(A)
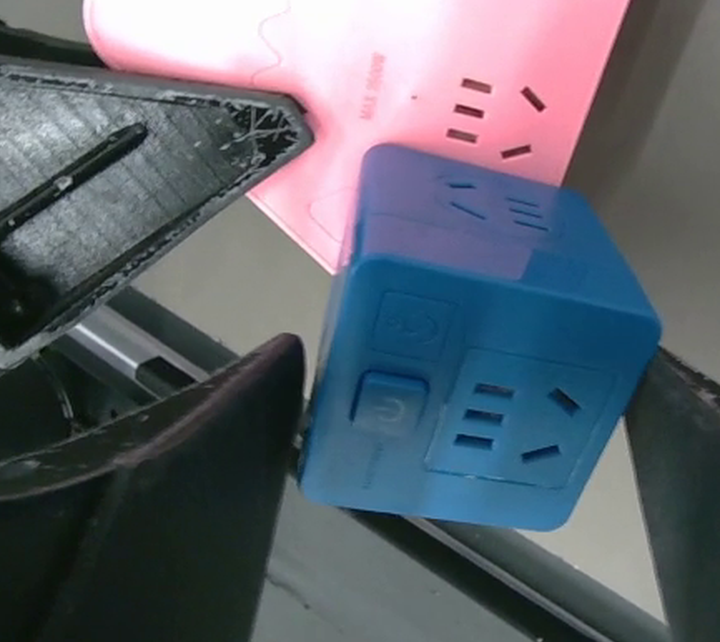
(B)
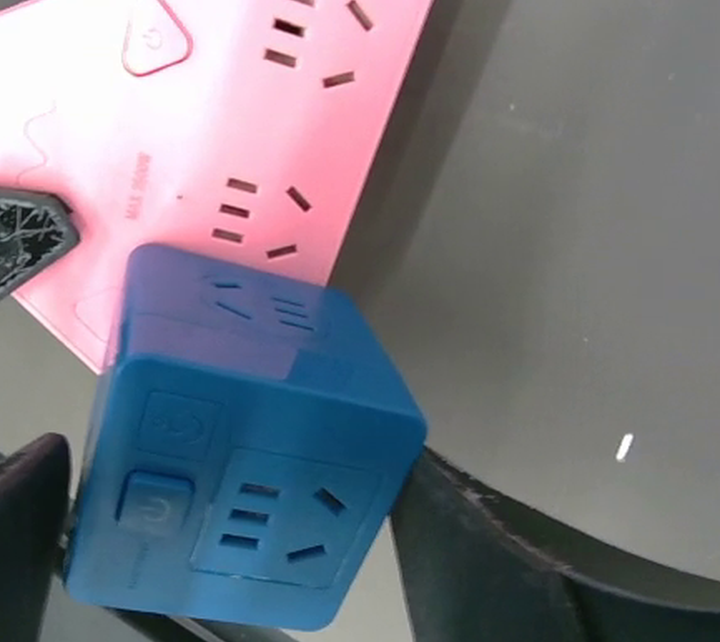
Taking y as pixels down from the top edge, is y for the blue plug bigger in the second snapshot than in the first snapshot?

yes

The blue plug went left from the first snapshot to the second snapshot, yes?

yes

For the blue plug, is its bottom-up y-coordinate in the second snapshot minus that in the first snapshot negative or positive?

negative

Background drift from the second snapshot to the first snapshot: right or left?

right

